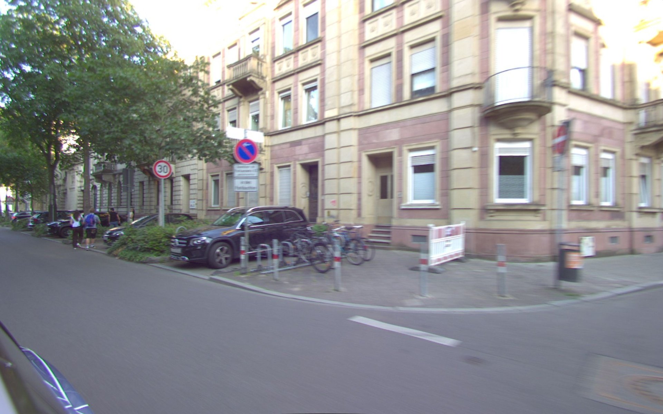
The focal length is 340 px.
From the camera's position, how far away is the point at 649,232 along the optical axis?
40.6ft

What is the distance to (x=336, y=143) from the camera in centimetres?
1394

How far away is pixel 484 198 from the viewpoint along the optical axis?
10221 millimetres

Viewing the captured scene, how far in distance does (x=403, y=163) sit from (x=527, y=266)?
4919 mm

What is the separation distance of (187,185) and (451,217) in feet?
60.2

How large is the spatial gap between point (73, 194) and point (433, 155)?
46.1 meters

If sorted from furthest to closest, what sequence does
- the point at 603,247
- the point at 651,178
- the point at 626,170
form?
the point at 651,178 > the point at 626,170 > the point at 603,247

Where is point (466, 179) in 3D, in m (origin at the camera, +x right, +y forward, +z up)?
(4.24, 10.40, 0.77)

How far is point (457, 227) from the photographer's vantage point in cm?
941

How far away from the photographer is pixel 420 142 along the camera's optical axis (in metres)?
11.6

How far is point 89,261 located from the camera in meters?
11.1

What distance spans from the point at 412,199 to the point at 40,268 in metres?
11.3

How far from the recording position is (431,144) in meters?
11.4

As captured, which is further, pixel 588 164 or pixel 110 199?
pixel 110 199

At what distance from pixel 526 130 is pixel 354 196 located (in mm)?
6074

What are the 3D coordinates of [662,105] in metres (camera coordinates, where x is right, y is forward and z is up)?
(11.22, 11.49, 3.26)

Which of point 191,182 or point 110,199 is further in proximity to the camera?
point 110,199

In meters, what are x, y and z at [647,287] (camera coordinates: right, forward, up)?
(6.70, 7.19, -1.67)

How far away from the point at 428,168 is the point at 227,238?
8378 millimetres

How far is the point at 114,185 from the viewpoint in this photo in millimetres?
32015

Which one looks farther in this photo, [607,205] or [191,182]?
[191,182]

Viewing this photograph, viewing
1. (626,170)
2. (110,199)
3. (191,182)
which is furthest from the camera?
(110,199)

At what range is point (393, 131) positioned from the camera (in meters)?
12.3
